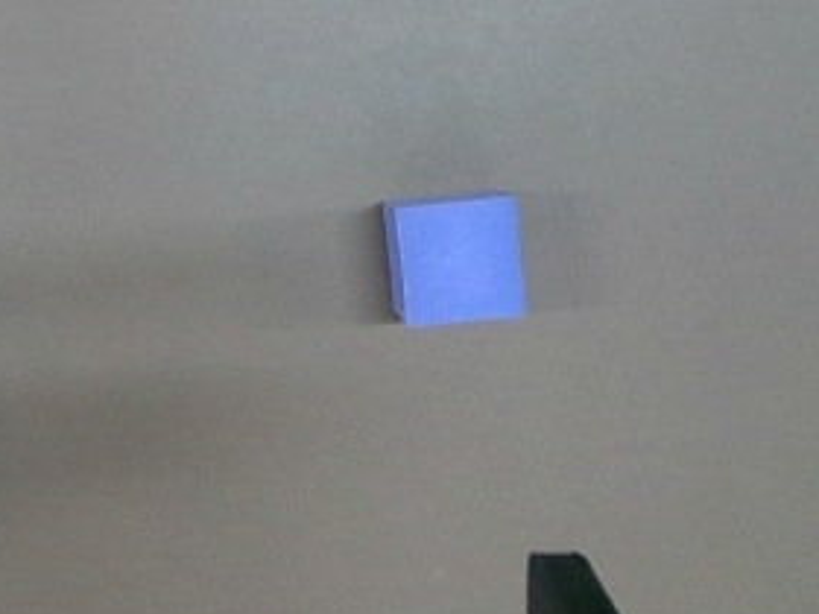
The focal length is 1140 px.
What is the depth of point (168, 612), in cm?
62.0
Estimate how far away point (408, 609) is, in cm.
62.2
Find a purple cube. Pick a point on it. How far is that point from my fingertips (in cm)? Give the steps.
Where the fingertips would meet: at (195, 577), depth ≈ 16.4 cm
Purple cube: at (454, 247), depth ≈ 55.6 cm
Forward = object depth - fingertip depth = 55.6 - 16.4 = 39.2 cm
Right of the fingertips ≈ 10.1 cm
Down from the fingertips ≈ -2.0 cm
Total distance = √(forward² + right² + down²) = √(39.2² + 10.1² + (-2.0)²) = 40.5 cm
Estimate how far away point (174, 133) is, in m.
0.612
